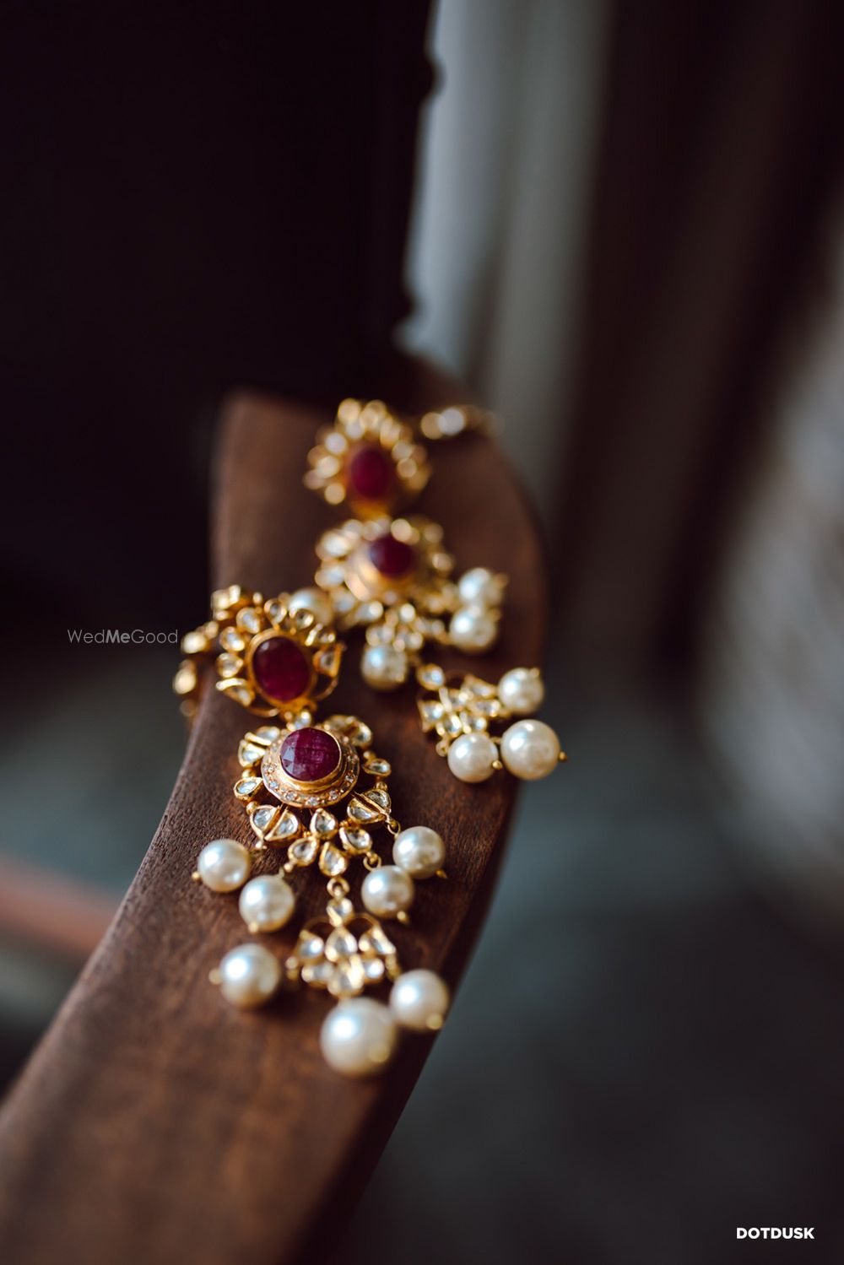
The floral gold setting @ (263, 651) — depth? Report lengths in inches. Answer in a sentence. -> The floral gold setting @ (263, 651) lies at roughly 6.4in from the camera.
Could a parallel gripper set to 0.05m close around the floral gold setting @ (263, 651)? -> yes
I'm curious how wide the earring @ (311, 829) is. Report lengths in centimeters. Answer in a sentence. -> To fit around the earring @ (311, 829), the fingers should spread 3.3cm.
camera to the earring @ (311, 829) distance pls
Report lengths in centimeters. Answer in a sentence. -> The camera sees the earring @ (311, 829) at a depth of 15.3cm.
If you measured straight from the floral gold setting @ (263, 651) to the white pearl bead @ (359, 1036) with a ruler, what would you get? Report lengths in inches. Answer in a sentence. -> The straight-line distance between the floral gold setting @ (263, 651) and the white pearl bead @ (359, 1036) is 2.3in.
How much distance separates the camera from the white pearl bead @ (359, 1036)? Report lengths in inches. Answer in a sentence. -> The z-distance from the camera to the white pearl bead @ (359, 1036) is 5.3in.
